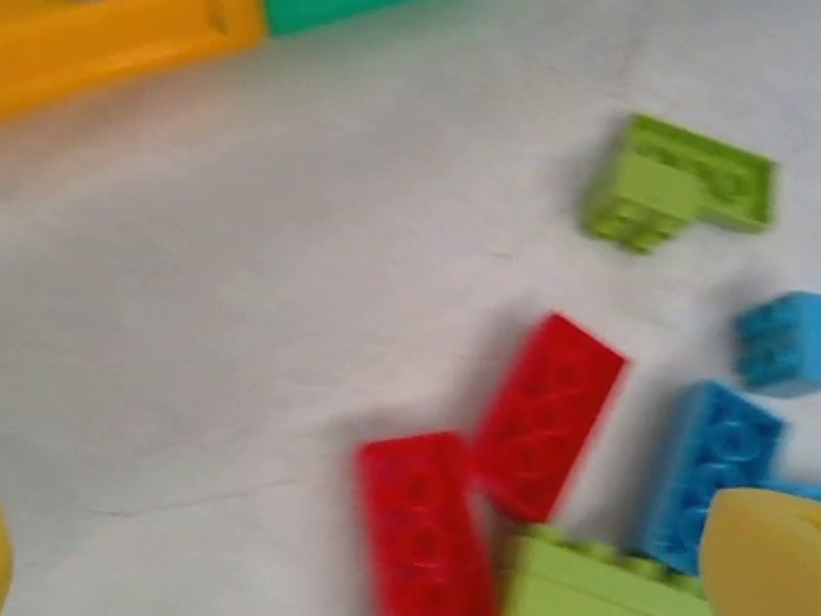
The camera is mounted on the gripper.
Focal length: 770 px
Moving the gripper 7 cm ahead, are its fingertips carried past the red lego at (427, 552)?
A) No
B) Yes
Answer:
A
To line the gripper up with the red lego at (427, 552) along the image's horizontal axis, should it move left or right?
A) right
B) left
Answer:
A
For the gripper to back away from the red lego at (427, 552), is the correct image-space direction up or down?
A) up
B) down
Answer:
A
